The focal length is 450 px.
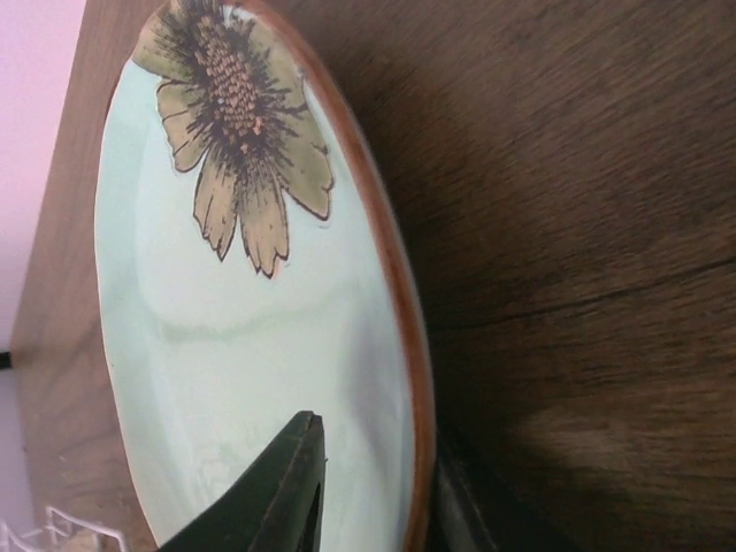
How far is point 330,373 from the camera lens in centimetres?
11.2

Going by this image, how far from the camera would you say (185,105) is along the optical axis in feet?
0.471

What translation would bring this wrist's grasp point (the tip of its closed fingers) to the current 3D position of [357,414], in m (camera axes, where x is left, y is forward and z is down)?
(0.004, 0.010, -0.002)

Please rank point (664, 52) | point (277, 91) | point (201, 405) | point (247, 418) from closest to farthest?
1. point (664, 52)
2. point (277, 91)
3. point (247, 418)
4. point (201, 405)

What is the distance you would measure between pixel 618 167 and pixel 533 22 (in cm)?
2.9

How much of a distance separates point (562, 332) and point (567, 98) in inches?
1.50

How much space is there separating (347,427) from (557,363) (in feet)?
0.176

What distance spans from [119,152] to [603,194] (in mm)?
177

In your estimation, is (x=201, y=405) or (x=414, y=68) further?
(x=201, y=405)

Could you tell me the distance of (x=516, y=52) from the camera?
76mm

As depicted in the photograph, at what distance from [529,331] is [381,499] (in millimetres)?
52

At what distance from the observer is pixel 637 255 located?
66mm

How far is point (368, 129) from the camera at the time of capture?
0.104m

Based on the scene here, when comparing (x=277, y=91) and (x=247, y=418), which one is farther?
(x=247, y=418)

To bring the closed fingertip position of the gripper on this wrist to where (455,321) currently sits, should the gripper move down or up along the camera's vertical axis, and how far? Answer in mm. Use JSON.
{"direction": "up", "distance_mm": 25}

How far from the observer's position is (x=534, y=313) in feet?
0.256

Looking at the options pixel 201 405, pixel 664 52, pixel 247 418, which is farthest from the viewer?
pixel 201 405

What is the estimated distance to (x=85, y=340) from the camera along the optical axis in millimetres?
336

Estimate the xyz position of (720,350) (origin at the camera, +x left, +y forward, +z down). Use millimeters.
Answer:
(-48, 59, 10)

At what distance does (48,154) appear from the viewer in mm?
381

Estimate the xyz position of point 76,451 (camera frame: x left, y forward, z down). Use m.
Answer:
(0.266, 0.408, 0.161)

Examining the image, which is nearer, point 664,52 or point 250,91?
point 664,52

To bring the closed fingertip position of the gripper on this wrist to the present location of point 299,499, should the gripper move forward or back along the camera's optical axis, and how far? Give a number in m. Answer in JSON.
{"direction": "back", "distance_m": 0.027}

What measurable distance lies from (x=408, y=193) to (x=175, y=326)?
0.124m

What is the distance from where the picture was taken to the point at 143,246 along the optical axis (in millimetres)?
187

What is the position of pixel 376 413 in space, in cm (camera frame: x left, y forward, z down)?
(-0.2, 9.9, 3.0)

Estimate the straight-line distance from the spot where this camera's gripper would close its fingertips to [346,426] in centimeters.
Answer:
1.5
